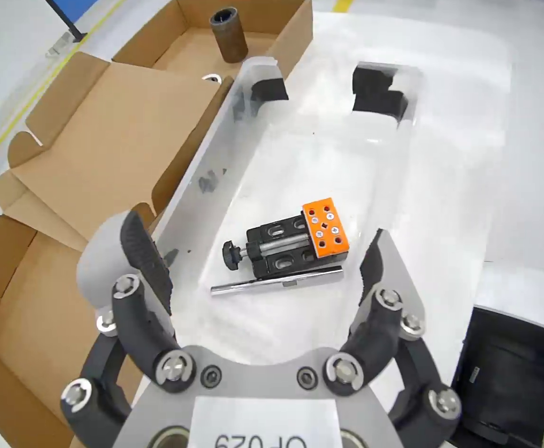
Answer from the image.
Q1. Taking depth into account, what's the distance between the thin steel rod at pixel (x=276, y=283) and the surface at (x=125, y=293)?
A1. ~0.196 m

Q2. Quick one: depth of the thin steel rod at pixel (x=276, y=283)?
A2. It's 0.256 m away.

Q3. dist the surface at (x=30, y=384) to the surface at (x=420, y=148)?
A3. Somewhere around 0.612 m.

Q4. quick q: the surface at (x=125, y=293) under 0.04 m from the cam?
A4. no

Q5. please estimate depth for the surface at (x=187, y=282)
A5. Somewhere near 0.267 m.

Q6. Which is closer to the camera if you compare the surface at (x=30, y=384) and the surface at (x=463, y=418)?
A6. The surface at (x=30, y=384) is the nearer one.

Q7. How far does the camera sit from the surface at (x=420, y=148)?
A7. I'd say 0.300 m.

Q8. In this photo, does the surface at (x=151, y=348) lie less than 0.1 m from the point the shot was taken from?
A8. yes

